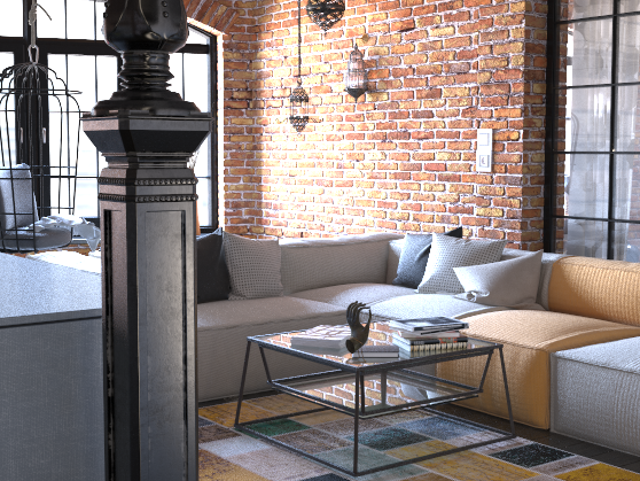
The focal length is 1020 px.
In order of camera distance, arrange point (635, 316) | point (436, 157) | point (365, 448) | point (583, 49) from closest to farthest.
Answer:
point (365, 448) < point (635, 316) < point (583, 49) < point (436, 157)

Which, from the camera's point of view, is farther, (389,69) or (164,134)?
(389,69)

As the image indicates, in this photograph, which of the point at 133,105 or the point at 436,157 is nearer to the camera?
the point at 133,105

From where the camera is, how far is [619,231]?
557 cm

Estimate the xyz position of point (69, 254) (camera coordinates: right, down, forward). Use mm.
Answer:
(-1279, 70, 5256)

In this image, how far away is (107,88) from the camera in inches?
1756

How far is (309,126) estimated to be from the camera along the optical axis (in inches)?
299

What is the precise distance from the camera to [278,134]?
7.93 m

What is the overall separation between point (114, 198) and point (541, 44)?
172 inches

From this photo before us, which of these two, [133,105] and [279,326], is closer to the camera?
[133,105]

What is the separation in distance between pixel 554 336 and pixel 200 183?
41697mm

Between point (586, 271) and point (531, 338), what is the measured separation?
80 centimetres

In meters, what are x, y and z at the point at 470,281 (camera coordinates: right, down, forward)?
(0.79, 0.22, 5.32)

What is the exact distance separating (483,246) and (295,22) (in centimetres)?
289

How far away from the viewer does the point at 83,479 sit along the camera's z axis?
2.31m

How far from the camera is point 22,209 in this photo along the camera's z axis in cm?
652

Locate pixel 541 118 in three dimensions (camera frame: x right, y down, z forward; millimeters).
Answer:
(1307, -716, 5941)

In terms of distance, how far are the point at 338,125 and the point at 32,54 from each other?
2.49 meters

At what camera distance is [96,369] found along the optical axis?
2.31m

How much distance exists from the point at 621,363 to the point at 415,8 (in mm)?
3255

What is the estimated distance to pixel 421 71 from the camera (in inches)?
257

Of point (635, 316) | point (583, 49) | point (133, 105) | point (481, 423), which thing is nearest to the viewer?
point (133, 105)

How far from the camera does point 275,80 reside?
7912 millimetres
